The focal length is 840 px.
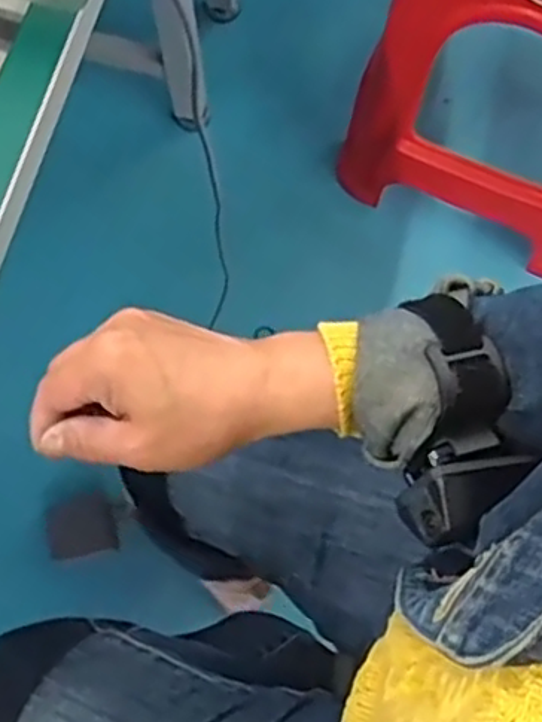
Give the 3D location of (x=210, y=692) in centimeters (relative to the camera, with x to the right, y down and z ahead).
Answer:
(-3.7, 20.8, 52.8)

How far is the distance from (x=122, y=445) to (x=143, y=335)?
0.048 meters

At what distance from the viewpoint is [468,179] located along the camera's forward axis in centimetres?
111.4

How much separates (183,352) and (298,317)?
1.116 meters

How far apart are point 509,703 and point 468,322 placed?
17.6cm

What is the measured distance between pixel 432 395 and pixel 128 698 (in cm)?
29.0

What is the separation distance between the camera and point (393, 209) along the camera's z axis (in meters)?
1.265

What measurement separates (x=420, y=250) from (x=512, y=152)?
27.9 cm

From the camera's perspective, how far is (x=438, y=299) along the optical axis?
38.5cm

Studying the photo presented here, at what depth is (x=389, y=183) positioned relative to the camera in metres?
1.205

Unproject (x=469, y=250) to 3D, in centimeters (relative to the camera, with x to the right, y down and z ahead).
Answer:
(30.5, -16.9, 127.6)

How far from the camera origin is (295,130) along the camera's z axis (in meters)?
1.308

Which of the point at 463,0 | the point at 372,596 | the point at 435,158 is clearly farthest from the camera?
the point at 435,158

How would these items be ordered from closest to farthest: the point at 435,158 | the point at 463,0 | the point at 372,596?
the point at 372,596 < the point at 463,0 < the point at 435,158

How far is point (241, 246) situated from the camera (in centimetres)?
139.3

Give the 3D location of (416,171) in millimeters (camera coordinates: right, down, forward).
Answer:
(200, -259, 1144)

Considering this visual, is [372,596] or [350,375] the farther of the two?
[372,596]

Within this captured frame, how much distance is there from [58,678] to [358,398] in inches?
11.23

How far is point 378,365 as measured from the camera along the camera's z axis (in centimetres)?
35.4

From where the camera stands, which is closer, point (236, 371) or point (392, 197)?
point (236, 371)

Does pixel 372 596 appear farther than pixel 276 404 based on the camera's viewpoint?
Yes

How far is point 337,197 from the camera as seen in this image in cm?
129.6

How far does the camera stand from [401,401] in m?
0.349
